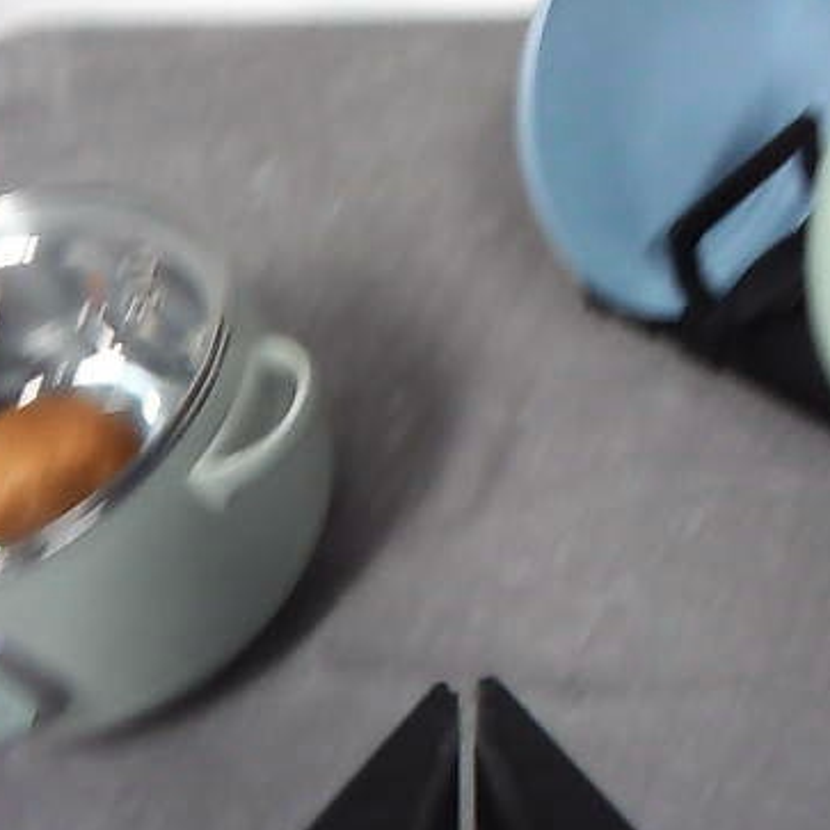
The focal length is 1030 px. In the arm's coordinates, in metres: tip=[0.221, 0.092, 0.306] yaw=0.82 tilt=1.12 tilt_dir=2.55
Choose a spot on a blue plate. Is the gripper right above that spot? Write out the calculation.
Blue plate: at (684, 37)
Where the gripper would land: below the picture
Gap right in the picture: about 0.062 m
Gap up in the picture: about 0.419 m
Picture right, in the arm's axes = (cos(yaw), sin(yaw)) = (cos(0.82), sin(0.82)) = (0.682, 0.731)
Picture up, in the arm's axes = (-sin(yaw), cos(yaw)) = (-0.731, 0.682)
Move = gap right * picture right + gap up * picture up = 0.062 * (0.682, 0.731) + 0.419 * (-0.731, 0.682) = (-0.264, 0.331) m
New position = tip + move = (0.221, 0.092) + (-0.264, 0.331) = (-0.043, 0.423) m
Length of the move = sqrt((-0.264)^2 + 0.331^2) = 0.423 m
Lined up (within 0.02 m)? 0.423 >= 0.02, so no
